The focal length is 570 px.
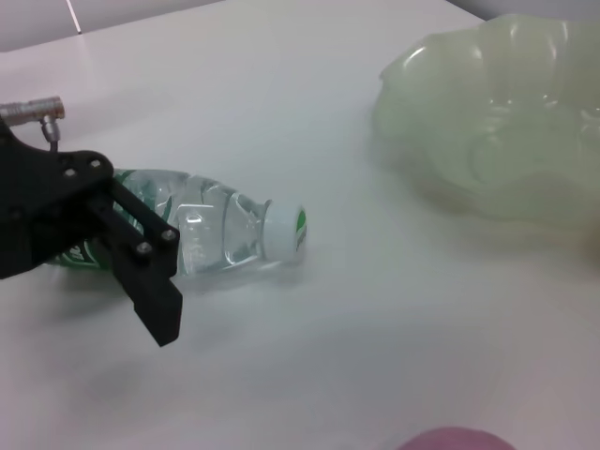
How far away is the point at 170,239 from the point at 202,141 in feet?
0.921

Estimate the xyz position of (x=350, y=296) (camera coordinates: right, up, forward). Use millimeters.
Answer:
(24, -38, 309)

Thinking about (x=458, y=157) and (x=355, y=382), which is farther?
(x=458, y=157)

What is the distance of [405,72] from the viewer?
0.391 m

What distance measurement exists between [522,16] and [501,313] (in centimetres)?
24.3

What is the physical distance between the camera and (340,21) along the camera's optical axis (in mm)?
609

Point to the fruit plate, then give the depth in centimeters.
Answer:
[505,122], 41.5 centimeters

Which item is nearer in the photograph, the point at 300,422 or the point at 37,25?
the point at 300,422

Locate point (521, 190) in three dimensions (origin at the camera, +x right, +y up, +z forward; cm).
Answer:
(11.0, 1.8, 29.3)

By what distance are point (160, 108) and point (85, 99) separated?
0.082 meters

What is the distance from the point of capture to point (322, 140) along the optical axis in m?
0.434

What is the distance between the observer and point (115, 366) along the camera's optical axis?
0.950ft

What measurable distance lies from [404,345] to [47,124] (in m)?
0.218

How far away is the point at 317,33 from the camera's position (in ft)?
1.938

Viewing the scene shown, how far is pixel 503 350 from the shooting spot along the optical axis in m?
0.273

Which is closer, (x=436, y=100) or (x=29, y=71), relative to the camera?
(x=436, y=100)

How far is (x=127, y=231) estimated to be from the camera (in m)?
0.180

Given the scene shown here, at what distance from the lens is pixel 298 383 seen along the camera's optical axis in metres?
0.270
